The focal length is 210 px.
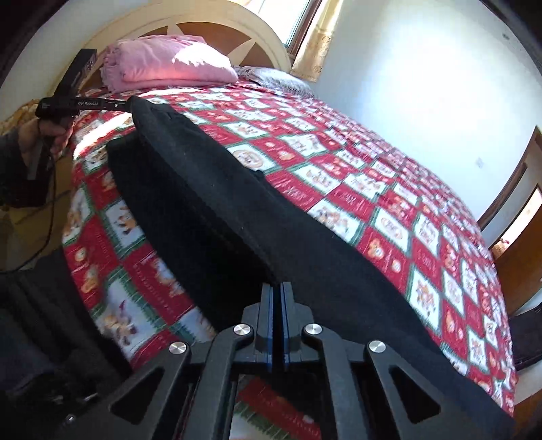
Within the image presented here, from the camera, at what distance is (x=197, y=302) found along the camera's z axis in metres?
0.169

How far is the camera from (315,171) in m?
0.396

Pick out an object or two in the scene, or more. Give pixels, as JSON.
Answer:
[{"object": "pants", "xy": [217, 203]}]

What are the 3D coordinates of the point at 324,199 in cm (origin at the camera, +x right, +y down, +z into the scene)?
(8.4, -5.6, 33.4)

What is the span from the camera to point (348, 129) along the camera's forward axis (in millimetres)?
850

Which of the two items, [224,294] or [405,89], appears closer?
[224,294]

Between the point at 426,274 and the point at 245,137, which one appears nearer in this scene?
the point at 426,274

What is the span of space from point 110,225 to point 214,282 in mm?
153

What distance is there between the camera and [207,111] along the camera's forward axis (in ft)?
1.460

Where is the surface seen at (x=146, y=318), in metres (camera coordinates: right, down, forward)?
(-0.113, 0.076, 0.148)

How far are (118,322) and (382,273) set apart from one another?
0.307 metres

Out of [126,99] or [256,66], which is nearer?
[126,99]

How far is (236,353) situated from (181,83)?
2.942 ft

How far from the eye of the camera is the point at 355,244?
27.0cm

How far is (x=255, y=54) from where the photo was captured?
1100 millimetres

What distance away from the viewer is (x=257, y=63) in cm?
118.7

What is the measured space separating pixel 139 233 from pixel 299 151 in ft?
1.201

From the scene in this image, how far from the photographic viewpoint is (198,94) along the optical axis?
0.552m
